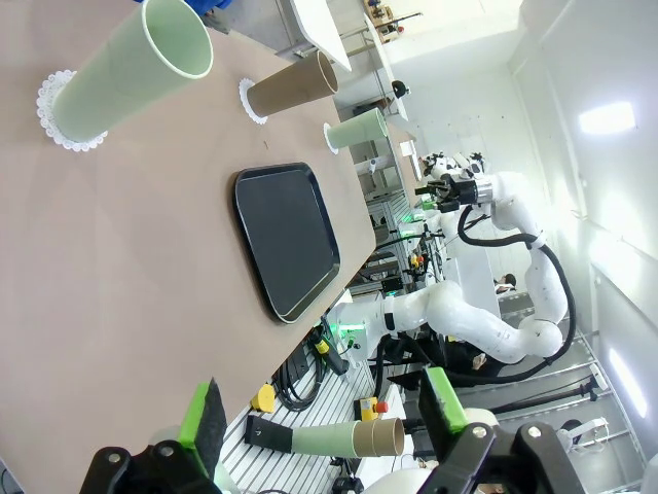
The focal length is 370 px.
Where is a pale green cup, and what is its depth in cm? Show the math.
Pixel: (366, 128)
Opposite edges: (329, 139), (385, 121)
Span in the image = sqrt((385 - 329)^2 + (139 - 121)^2) = 59 px
True span: about 16.7 cm
Distance from the camera = focal length * true span / span in the image = 370 * 16.7 / 59 = 104.7 cm
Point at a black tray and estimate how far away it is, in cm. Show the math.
Pixel: (284, 221)
Opposite edges: (266, 166), (310, 303)
Span in the image = sqrt((310 - 266)^2 + (303 - 166)^2) = 144 px
True span: about 26.2 cm
Distance from the camera = focal length * true span / span in the image = 370 * 26.2 / 144 = 67.3 cm
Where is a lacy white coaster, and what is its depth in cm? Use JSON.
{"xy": [58, 79], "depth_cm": 28.6}
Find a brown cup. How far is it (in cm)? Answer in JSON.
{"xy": [309, 79], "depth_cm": 59.6}
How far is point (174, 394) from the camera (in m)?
0.364
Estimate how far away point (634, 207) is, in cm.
238.0
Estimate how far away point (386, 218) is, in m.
2.618
